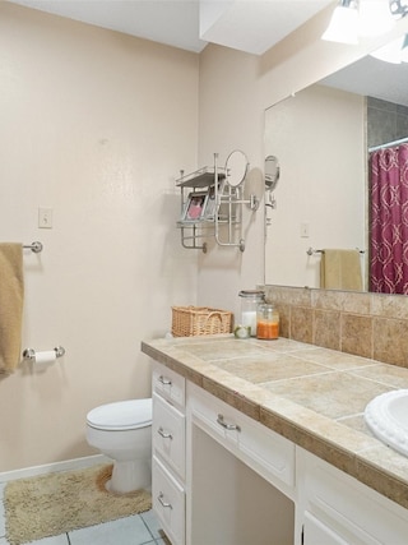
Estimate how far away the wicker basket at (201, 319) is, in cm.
205.7
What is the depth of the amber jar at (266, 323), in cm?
176.6
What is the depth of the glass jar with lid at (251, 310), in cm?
191.4
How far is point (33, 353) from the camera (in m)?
2.082
